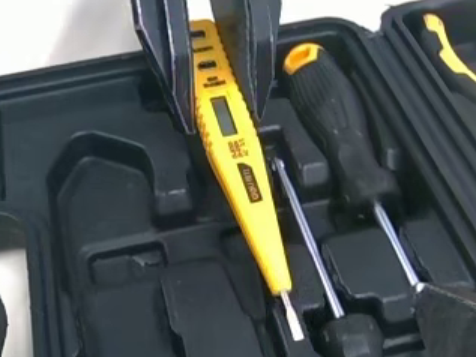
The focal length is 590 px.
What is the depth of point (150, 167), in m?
0.223
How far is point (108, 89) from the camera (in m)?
0.245
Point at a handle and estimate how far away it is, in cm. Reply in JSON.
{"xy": [325, 96], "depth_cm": 22.5}
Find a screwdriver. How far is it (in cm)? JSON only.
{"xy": [224, 122], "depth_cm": 20.3}
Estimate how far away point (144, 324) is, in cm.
19.5
